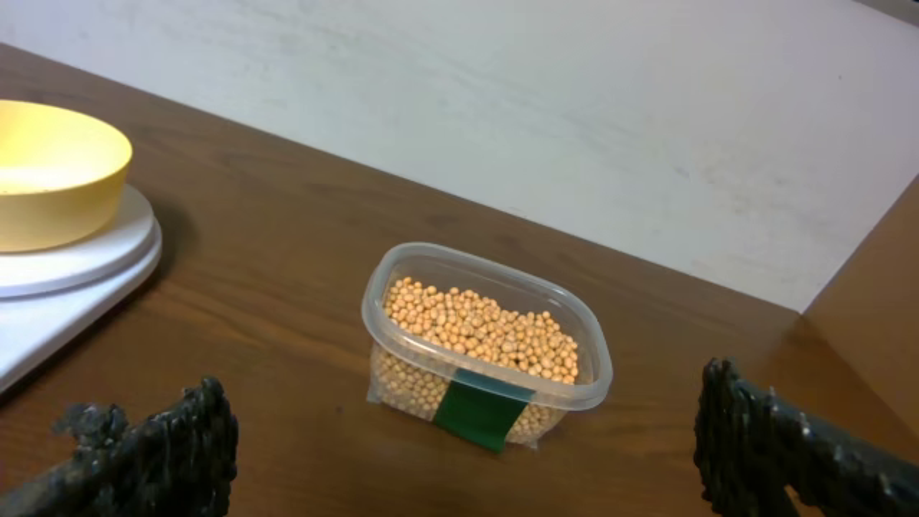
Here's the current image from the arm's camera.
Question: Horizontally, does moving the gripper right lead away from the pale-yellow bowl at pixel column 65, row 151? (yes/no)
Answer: yes

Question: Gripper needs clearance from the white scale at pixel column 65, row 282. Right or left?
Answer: right

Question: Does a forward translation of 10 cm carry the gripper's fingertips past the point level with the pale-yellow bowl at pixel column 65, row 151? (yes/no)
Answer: no

